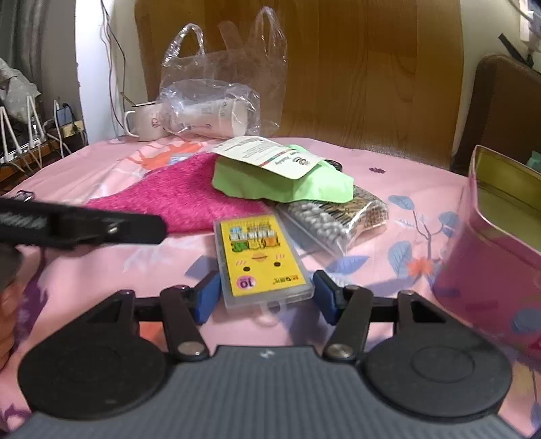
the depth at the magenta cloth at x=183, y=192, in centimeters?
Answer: 24.3 cm
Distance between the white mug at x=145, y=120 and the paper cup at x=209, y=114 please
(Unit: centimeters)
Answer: 15.4 cm
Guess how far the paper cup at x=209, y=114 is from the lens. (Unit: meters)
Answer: 0.446 m
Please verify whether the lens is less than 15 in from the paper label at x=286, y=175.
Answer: yes
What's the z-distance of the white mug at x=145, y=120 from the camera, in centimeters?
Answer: 47.0 cm
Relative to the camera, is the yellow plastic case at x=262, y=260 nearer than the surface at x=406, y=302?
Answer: no
